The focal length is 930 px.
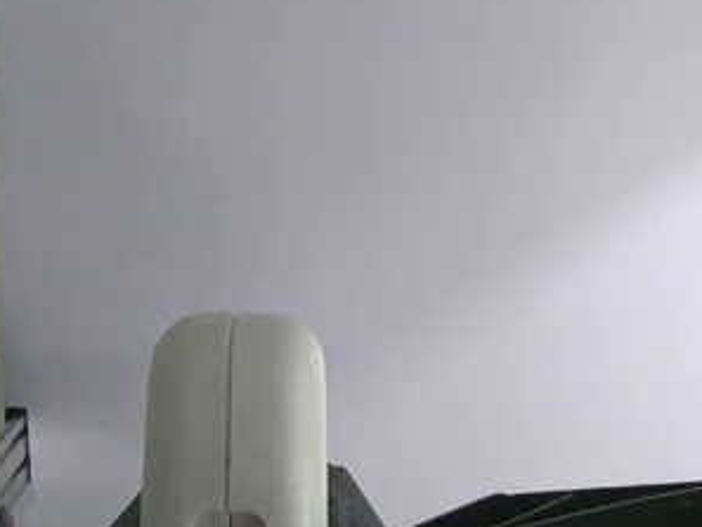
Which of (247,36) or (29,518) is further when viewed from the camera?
(29,518)

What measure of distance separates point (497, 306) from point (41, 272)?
40.4 centimetres

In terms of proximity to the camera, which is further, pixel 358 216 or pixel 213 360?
pixel 358 216

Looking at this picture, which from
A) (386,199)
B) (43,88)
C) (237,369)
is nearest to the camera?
(237,369)

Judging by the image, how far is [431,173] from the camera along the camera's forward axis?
812 mm

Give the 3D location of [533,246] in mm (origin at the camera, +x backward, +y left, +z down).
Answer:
(-839, -161, -13)

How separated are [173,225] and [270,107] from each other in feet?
0.42

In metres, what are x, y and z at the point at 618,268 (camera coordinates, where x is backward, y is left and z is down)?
(-0.854, -0.241, 0.006)

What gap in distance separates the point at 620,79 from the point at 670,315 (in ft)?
0.73

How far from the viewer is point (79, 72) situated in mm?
756

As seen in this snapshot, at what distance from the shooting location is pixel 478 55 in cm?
79.5

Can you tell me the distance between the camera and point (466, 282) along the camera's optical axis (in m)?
0.84

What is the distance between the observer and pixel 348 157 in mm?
799

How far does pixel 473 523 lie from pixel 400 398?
62.1cm

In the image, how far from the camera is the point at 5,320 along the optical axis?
31.08 inches

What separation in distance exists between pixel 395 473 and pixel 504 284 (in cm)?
20.6

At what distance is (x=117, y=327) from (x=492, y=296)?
337 mm

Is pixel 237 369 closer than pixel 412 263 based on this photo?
Yes

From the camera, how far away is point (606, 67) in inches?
31.92

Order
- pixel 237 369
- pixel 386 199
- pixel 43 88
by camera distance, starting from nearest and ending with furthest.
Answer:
pixel 237 369 → pixel 43 88 → pixel 386 199

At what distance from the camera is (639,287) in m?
0.86

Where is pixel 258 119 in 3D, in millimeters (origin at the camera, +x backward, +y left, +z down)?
(-783, 77, -118)

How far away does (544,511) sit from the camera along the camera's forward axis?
0.23m
